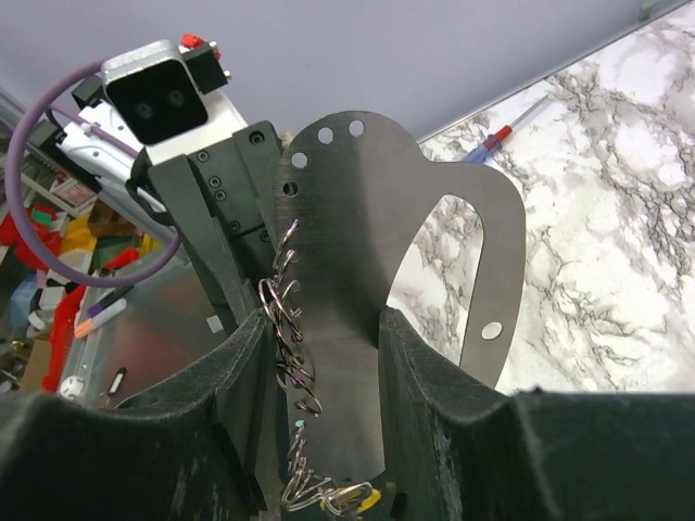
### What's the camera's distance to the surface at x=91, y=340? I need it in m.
It's 0.803 m away.

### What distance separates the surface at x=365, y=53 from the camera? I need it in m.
Looks like 0.610 m.

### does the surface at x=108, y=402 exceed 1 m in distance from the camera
no

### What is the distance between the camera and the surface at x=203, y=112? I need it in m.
Somewhere near 0.234 m.

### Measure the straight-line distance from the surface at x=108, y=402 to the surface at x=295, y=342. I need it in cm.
Close to 68.3 cm.

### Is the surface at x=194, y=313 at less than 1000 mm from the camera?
yes

